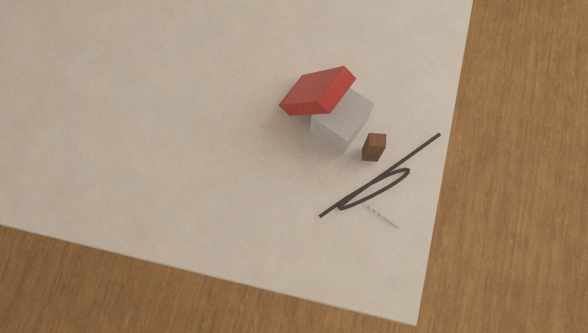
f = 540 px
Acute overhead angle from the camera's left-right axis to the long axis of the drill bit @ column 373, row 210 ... 35 degrees
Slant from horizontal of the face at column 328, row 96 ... 29 degrees
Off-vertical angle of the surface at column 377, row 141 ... 90 degrees
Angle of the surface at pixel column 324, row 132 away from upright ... 0 degrees
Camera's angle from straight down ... 14 degrees
